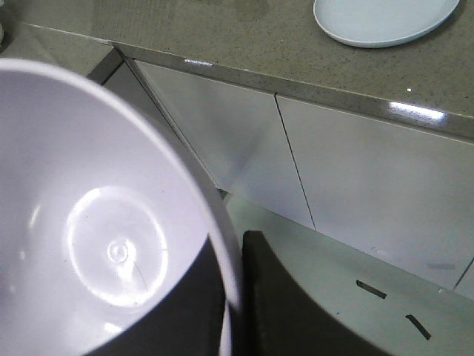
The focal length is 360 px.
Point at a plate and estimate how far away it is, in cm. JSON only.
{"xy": [385, 21], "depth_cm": 60.5}
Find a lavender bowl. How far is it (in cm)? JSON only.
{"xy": [89, 222], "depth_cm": 16.3}
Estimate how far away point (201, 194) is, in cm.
9.7
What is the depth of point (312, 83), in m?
0.59
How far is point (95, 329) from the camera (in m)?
0.16
